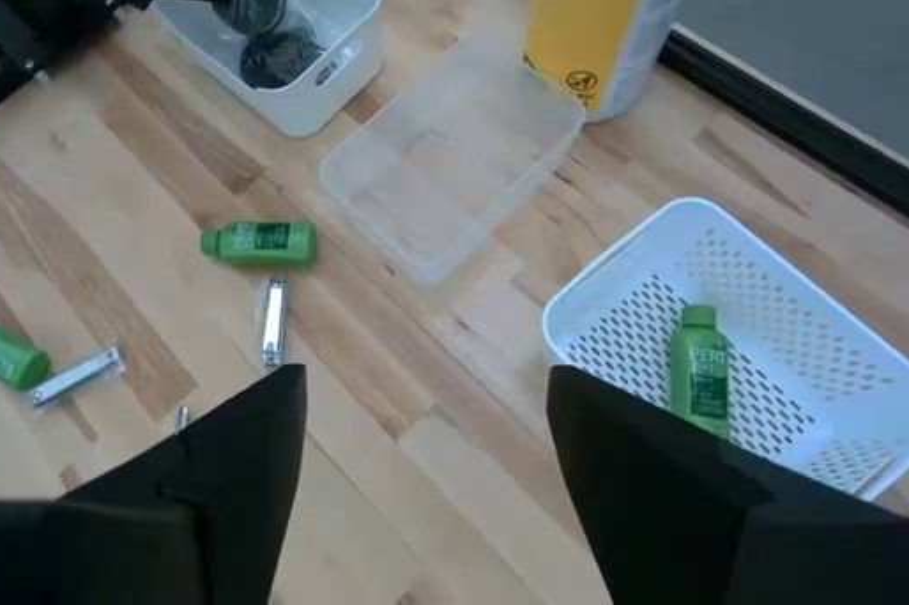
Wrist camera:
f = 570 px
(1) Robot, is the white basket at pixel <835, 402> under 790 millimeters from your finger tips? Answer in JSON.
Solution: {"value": true}
